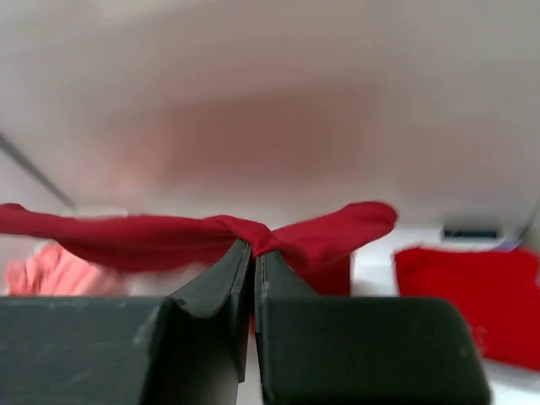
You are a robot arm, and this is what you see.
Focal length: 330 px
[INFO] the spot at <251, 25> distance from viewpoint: 46.4 cm
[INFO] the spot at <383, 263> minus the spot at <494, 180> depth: 9.7 cm
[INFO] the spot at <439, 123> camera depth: 53.7 cm
